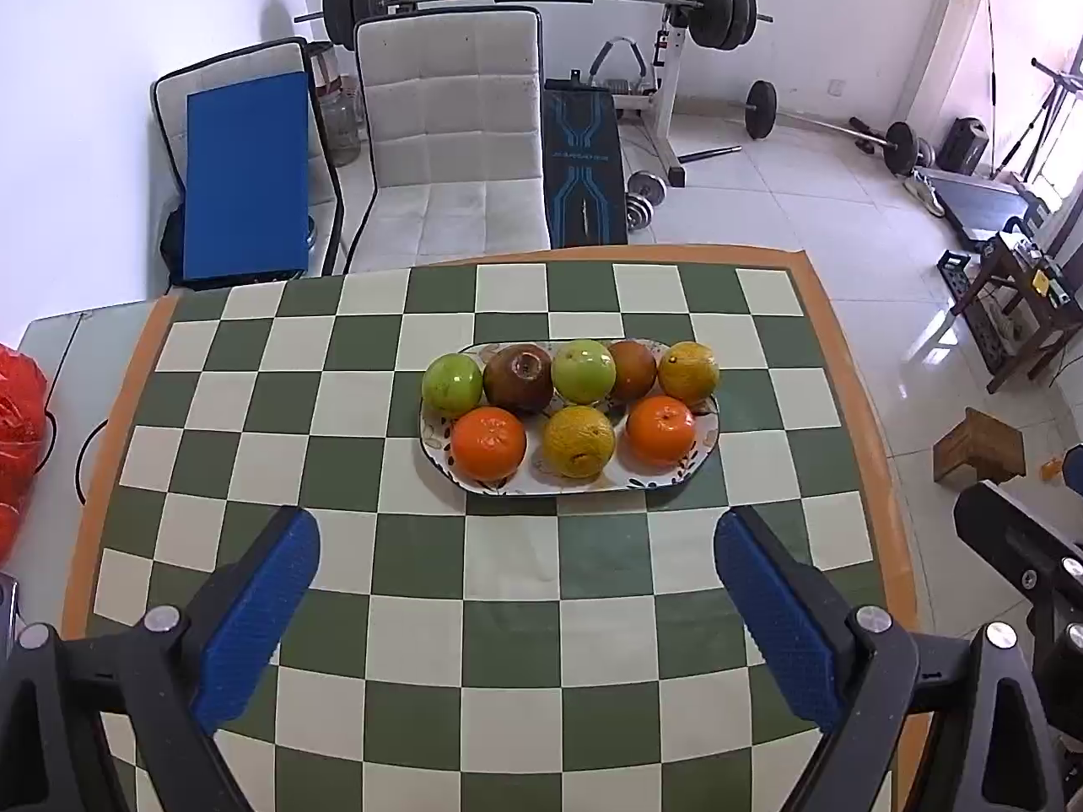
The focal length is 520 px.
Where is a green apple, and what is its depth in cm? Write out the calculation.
Pixel: (583, 366)
Edges: (584, 339), (584, 404)
Apparent size = 404 − 339 = 65 px
Physical size ≈ 5.4 cm
Distance from the camera = focal length × physical size / apparent size = 520 × 5.4 / 65 = 43.2 cm
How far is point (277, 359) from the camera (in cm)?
53.0
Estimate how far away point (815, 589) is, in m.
0.075
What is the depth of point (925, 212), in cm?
186.4
